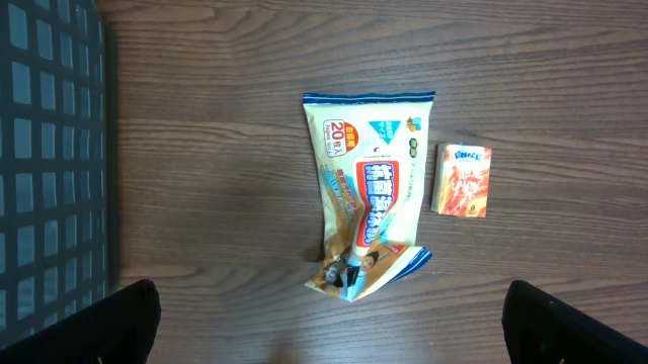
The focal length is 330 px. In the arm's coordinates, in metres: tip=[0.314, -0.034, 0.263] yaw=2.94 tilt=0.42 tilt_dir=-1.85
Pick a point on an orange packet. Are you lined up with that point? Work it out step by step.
Orange packet: pixel (460, 196)
Going straight down, the gripper lands at: (314, 204)
Gap right in the image ≈ 0.150 m
Gap up in the image ≈ 0.011 m
Image right, in the arm's axes = (cos(yaw), sin(yaw)) = (cos(2.94), sin(2.94)) = (-0.980, 0.200)
Image up, in the arm's axes = (-sin(yaw), cos(yaw)) = (-0.200, -0.980)
Move = gap right × image right + gap up × image up = 0.150 × (-0.980, 0.200) + 0.011 × (-0.200, -0.980) = (-0.149, 0.019) m
New position = tip + move = (0.314, -0.034) + (-0.149, 0.019) = (0.165, -0.015) m
Distance to move = √((-0.149)² + 0.019²) = 0.150 m
Lined up (within 0.02 m)? 0.150 ≥ 0.02, so no
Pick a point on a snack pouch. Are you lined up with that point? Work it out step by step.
Snack pouch: pixel (368, 126)
Going straight down, the gripper lands at: (314, 204)
Gap right in the image ≈ 0.051 m
Gap up in the image ≈ 0.081 m
Image right, in the arm's axes = (cos(yaw), sin(yaw)) = (cos(2.94), sin(2.94)) = (-0.980, 0.200)
Image up, in the arm's axes = (-sin(yaw), cos(yaw)) = (-0.200, -0.980)
Move = gap right × image right + gap up × image up = 0.051 × (-0.980, 0.200) + 0.081 × (-0.200, -0.980) = (-0.066, -0.069) m
New position = tip + move = (0.314, -0.034) + (-0.066, -0.069) = (0.248, -0.103) m
Distance to move = √((-0.066)² + (-0.069)²) = 0.095 m
Lined up (within 0.02 m)? 0.095 ≥ 0.02, so no
